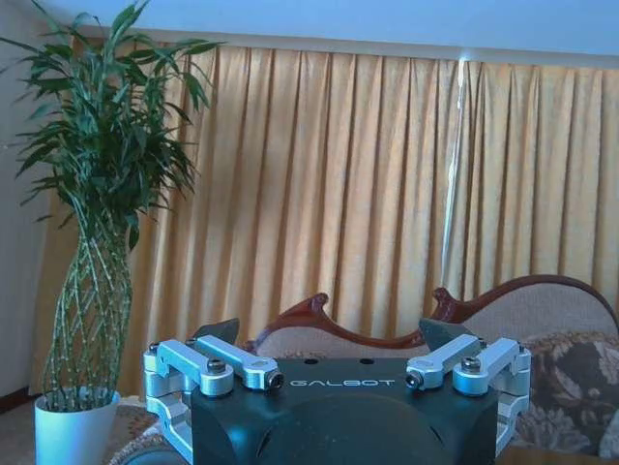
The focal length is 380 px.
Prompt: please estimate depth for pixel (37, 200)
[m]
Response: 2.31 m

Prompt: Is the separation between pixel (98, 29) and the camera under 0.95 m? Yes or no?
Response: No

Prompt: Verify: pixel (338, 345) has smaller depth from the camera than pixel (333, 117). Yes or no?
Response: Yes

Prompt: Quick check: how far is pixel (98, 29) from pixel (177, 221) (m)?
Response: 1.19 m

